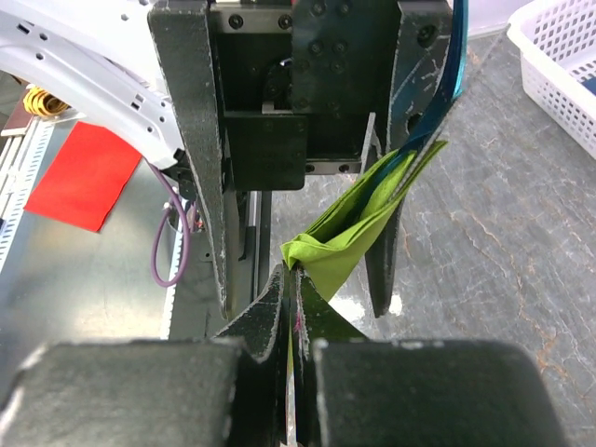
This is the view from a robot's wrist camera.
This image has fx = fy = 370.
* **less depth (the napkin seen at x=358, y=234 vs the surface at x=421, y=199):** the napkin seen at x=358, y=234
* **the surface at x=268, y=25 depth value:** 6 inches
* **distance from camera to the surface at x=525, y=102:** 20 inches
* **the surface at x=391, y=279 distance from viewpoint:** 6 inches
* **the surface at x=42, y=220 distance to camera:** 26 inches
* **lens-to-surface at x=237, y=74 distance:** 6 inches
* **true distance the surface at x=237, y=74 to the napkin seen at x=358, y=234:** 3 inches
